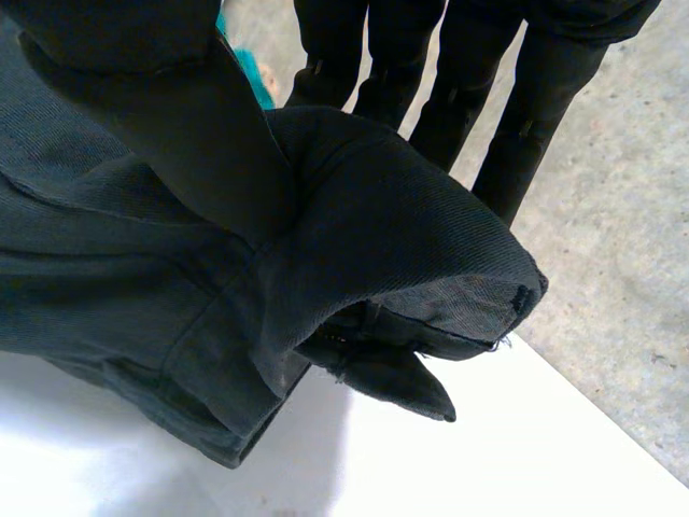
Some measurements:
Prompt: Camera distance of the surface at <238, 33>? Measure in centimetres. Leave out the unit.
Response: 87.2

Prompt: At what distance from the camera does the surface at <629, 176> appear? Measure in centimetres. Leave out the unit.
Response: 55.2

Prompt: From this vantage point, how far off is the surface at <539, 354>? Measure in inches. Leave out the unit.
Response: 24.8

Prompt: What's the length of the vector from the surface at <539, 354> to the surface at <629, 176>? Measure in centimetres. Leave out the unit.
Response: 27.7

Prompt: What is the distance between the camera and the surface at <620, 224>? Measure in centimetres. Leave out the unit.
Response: 56.3

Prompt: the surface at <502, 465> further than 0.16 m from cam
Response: Yes

